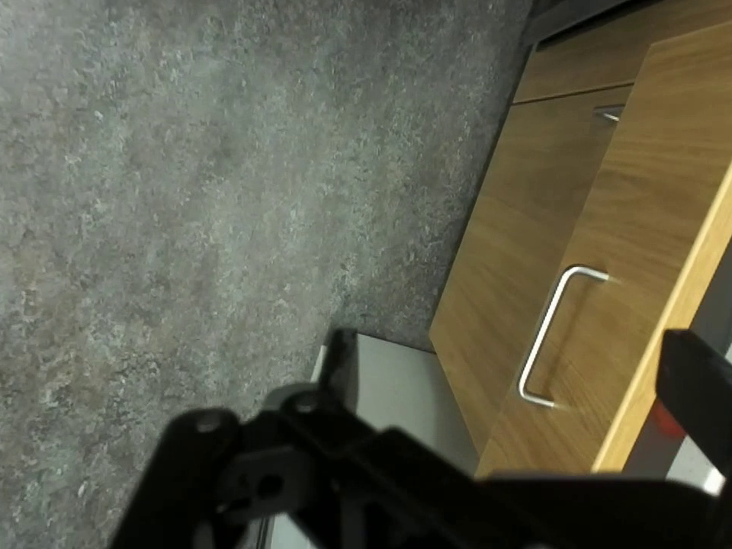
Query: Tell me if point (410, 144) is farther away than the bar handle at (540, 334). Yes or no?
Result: Yes.
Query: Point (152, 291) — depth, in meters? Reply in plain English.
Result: The camera sees point (152, 291) at a depth of 1.170 m.
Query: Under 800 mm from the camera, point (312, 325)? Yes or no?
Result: No.
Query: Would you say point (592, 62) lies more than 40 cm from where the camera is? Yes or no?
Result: Yes.
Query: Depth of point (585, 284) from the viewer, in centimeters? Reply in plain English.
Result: Point (585, 284) lies at roughly 40.7 cm from the camera.
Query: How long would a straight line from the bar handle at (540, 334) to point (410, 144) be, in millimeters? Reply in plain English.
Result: The vector from the bar handle at (540, 334) to point (410, 144) has a length of 753 mm.
